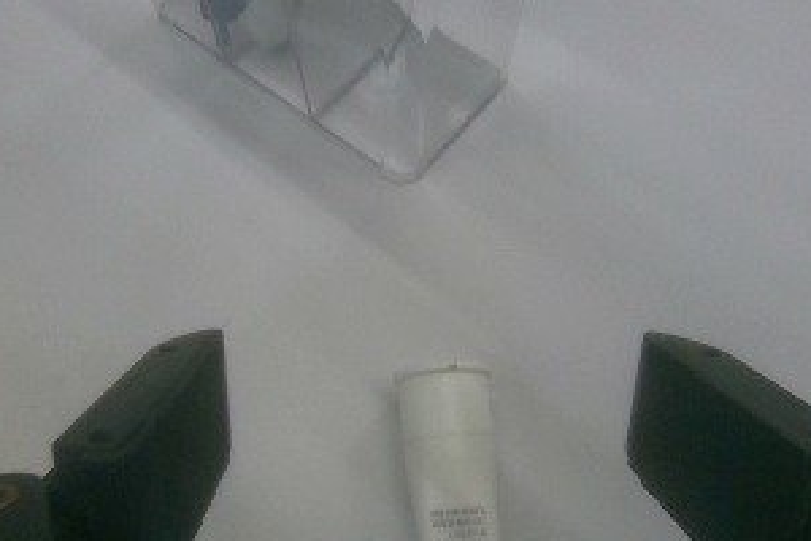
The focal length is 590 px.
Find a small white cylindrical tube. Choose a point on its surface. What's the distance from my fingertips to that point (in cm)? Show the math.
Where the fingertips would meet: pixel (421, 358), depth ≈ 11.2 cm
Small white cylindrical tube: pixel (455, 501), depth ≈ 14.0 cm
Forward = object depth - fingertip depth = 14.0 - 11.2 = 2.8 cm
Right of the fingertips ≈ 1.0 cm
Down from the fingertips ≈ 3.6 cm
Distance = sqrt(forward^2 + right^2 + down^2) = sqrt(2.8^2 + 1.0^2 + 3.6^2) = 4.7 cm
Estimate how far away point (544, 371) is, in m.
0.174
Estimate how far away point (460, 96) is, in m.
0.203
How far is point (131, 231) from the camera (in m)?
0.196
